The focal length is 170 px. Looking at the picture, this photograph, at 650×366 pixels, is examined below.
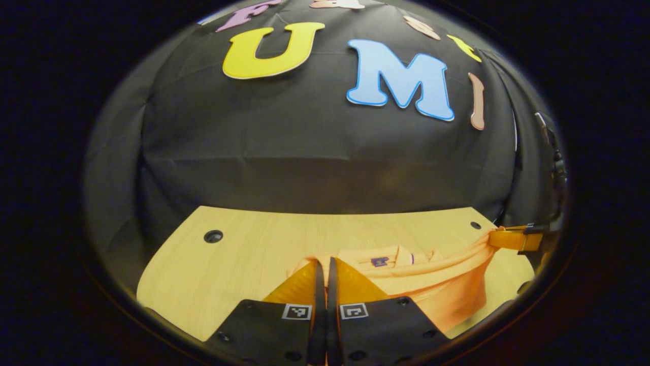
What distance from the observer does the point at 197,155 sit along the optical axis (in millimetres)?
412

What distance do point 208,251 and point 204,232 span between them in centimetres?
8.3

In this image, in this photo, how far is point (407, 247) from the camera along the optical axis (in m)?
0.341

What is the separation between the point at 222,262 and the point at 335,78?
23.17 inches

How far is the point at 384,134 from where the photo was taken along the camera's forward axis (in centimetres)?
40.2

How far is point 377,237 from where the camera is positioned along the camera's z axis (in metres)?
0.383

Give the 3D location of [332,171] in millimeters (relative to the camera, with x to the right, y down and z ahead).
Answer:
(22, -49, 446)

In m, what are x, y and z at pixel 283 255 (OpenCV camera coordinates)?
(-0.089, 0.168, 0.314)

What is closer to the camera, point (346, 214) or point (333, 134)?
point (333, 134)

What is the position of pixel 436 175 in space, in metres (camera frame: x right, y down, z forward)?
(0.359, -0.042, 0.428)

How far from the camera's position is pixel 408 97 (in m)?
0.348

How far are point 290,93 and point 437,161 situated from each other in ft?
1.603

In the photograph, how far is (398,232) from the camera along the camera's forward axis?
0.398 meters

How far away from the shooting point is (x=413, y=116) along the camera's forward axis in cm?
36.7

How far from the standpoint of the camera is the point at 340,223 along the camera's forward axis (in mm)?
432

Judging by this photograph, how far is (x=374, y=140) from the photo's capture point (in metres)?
0.413

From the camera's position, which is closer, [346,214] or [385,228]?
[385,228]

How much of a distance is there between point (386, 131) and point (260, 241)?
0.457 meters

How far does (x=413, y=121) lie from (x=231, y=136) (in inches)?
20.72

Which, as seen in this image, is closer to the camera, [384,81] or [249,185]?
[384,81]

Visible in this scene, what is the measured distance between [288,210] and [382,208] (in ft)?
0.982
